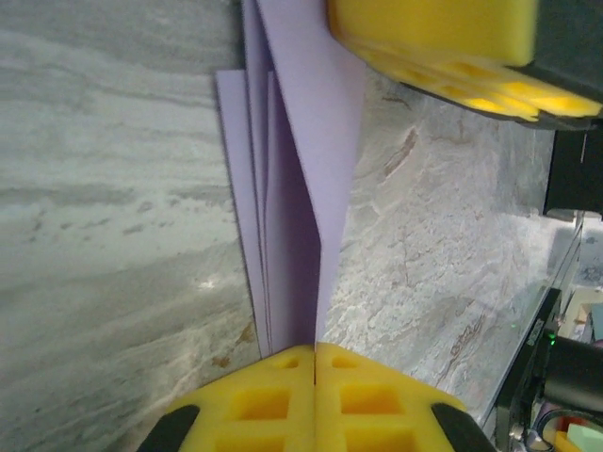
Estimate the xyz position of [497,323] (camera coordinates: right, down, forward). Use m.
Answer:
(0.129, 0.066, 0.249)

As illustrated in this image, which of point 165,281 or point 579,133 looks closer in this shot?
point 165,281

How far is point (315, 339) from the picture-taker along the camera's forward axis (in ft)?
0.31

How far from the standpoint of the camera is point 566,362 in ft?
1.04

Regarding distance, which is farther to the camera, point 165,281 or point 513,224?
point 513,224

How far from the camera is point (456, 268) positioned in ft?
0.58

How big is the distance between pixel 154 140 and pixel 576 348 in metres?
0.39

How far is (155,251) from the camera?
0.210ft

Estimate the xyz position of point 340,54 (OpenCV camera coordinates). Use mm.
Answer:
(8, -42, 89)

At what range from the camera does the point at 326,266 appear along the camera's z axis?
3.89 inches

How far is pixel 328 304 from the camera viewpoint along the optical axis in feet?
0.34

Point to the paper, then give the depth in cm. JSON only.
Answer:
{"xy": [301, 188], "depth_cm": 8.7}

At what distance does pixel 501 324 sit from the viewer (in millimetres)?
258

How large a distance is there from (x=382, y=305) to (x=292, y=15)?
91mm

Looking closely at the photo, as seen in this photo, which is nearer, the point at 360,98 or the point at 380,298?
the point at 360,98

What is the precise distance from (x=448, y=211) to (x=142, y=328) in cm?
13.3

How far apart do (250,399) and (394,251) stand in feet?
0.24

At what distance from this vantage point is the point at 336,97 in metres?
0.09
